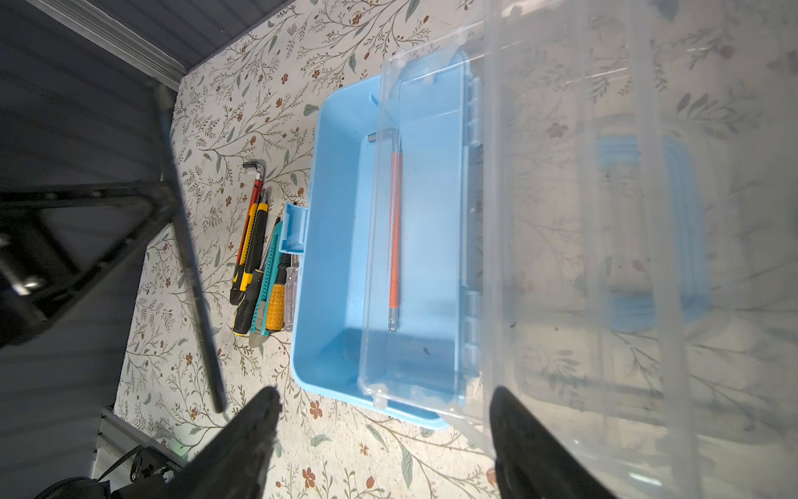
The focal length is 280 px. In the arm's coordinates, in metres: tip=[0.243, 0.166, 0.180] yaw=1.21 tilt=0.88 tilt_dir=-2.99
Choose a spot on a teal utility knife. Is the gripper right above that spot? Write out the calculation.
Teal utility knife: pixel (268, 268)
Going straight down, the gripper lands at: (462, 366)
Offset right in the picture ~ -0.277 m
Offset up in the picture ~ 0.097 m
Picture right, in the arm's axes = (cos(yaw), sin(yaw)) = (cos(1.21), sin(1.21)) = (0.353, 0.936)
Picture up, in the arm's axes = (-sin(yaw), cos(yaw)) = (-0.936, 0.353)
Move = offset right * picture right + offset up * picture up = -0.277 * (0.353, 0.936) + 0.097 * (-0.936, 0.353) = (-0.189, -0.225) m
New position = tip + move = (0.243, 0.166) + (-0.189, -0.225) = (0.054, -0.059) m
Length of the move = sqrt((-0.189)**2 + (-0.225)**2) = 0.294 m
Lined up (within 0.02 m)? 0.294 >= 0.02, so no
